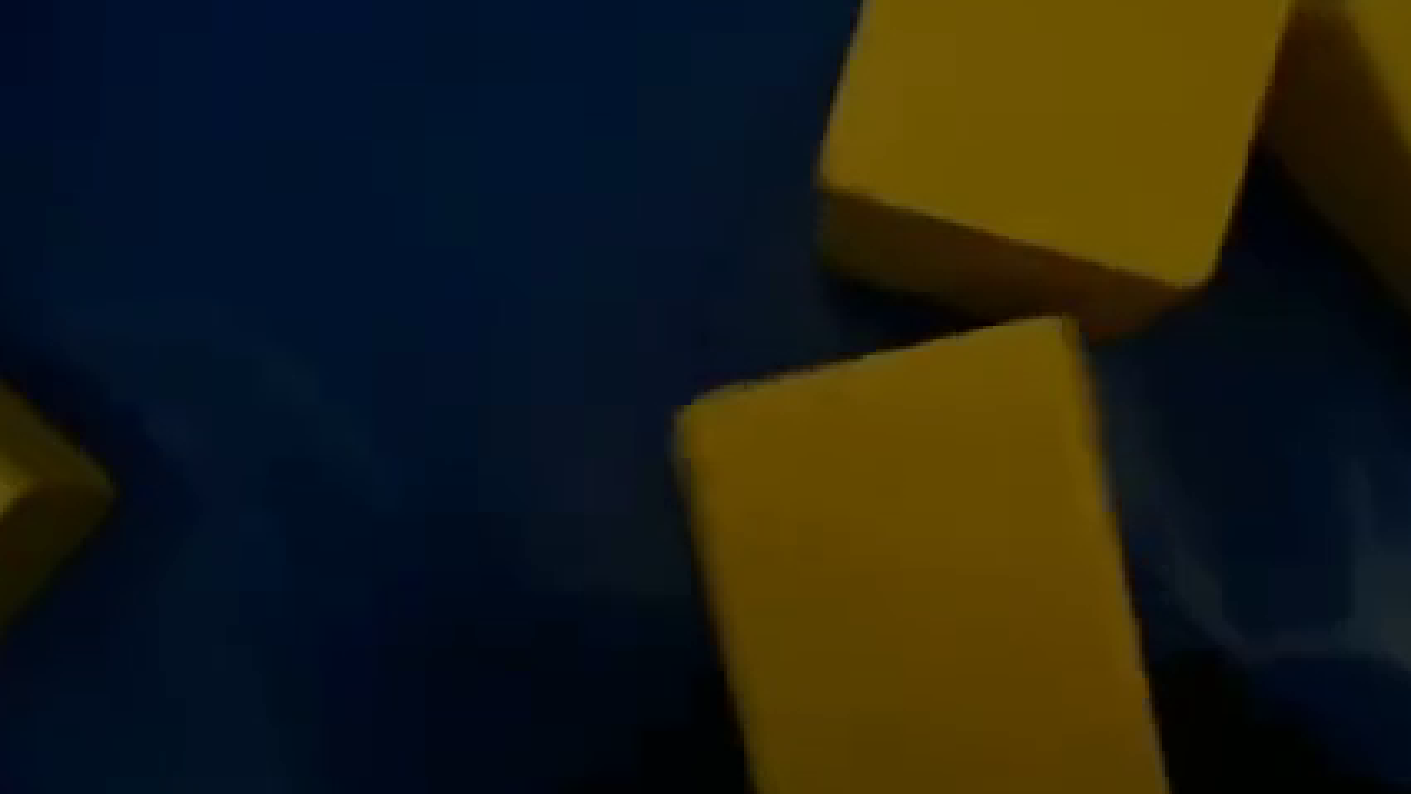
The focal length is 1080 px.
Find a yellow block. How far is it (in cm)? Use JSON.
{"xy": [904, 526], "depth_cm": 7.2}
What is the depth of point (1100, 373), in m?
0.103
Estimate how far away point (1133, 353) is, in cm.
10.3
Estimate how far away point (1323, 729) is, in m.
0.103
